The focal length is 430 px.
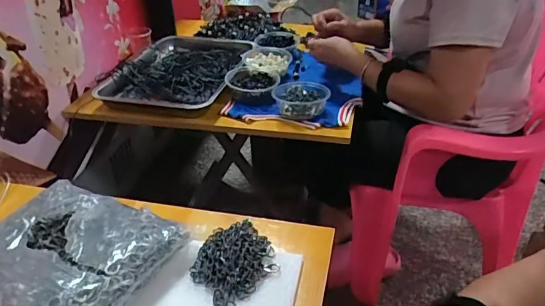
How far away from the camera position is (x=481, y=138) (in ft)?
2.637

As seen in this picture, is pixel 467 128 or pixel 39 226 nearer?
pixel 39 226

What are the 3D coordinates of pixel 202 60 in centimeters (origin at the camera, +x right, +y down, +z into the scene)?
(-16.8, -22.1, 103.6)

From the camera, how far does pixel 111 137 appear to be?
1221 mm

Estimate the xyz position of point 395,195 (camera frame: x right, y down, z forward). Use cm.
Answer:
(26.8, 9.2, 94.9)

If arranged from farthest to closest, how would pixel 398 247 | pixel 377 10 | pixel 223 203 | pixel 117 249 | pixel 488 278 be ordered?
pixel 377 10 → pixel 223 203 → pixel 398 247 → pixel 117 249 → pixel 488 278

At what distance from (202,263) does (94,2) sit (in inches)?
27.04

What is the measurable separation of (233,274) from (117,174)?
2.747 feet

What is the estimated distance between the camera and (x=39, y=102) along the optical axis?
2.810 ft

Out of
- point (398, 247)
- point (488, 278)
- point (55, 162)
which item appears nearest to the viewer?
point (488, 278)

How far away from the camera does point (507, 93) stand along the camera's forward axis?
0.827 meters

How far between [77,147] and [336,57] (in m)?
0.598

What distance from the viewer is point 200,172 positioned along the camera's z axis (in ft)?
4.826

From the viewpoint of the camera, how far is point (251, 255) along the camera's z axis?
55.6cm

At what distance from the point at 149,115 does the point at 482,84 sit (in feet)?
2.078

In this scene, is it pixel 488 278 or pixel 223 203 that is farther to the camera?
pixel 223 203

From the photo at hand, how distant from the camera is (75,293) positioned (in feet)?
1.520

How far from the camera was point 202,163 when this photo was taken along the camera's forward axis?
4.843 ft

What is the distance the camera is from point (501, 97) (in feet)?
2.709

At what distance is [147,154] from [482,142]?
935 mm

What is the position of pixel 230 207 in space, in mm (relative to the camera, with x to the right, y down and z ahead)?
(-128, 167, 1316)

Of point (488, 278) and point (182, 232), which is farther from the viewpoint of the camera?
point (182, 232)

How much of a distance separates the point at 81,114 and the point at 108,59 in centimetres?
17.4
